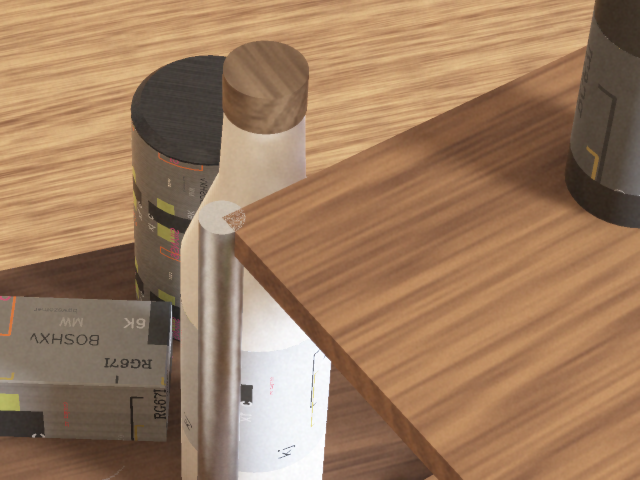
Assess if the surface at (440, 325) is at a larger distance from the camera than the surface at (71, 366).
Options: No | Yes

No

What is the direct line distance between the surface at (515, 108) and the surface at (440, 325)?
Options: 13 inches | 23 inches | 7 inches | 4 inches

4 inches

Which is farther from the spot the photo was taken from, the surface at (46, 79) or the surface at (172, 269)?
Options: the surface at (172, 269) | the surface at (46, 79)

the surface at (46, 79)

